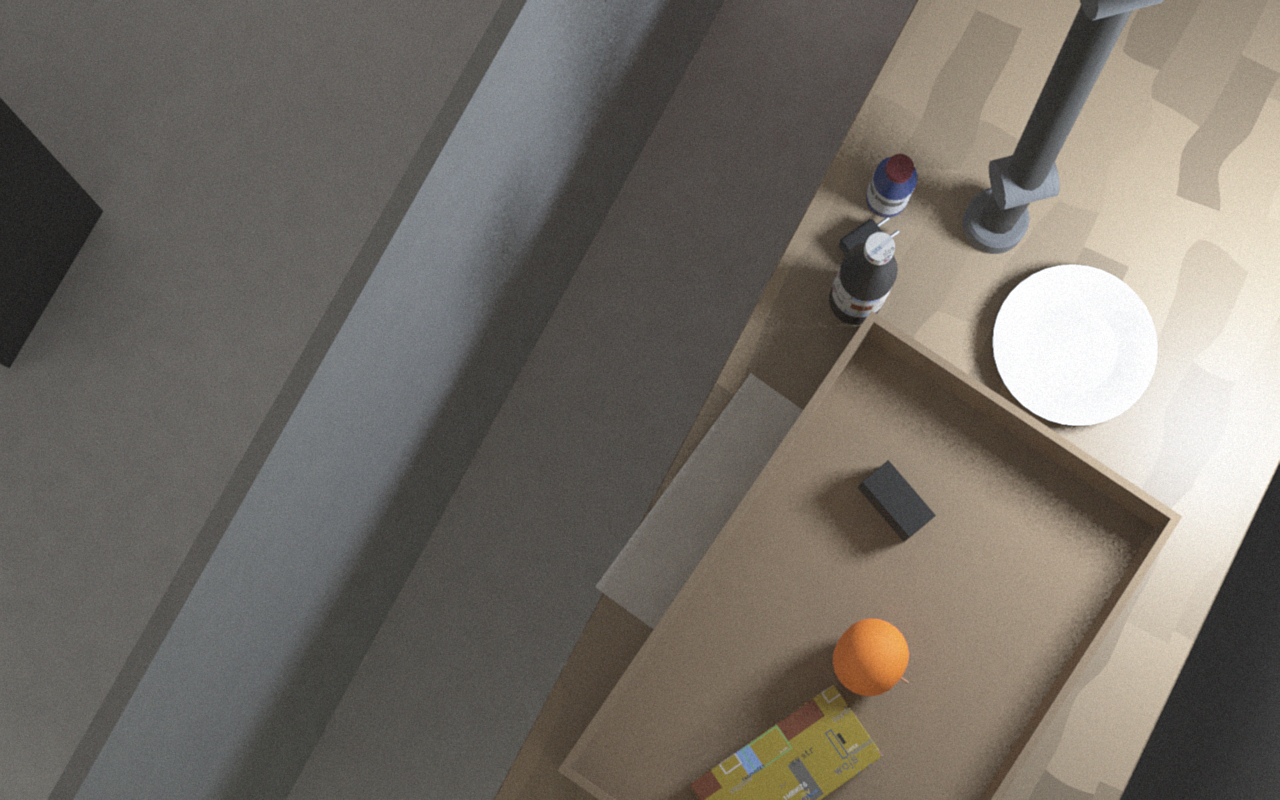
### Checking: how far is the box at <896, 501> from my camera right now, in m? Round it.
2.2 m

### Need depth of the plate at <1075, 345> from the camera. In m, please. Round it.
2.3 m

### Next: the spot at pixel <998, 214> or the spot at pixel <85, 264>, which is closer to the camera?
the spot at pixel <998, 214>

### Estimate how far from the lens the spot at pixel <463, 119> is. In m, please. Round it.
1.9 m

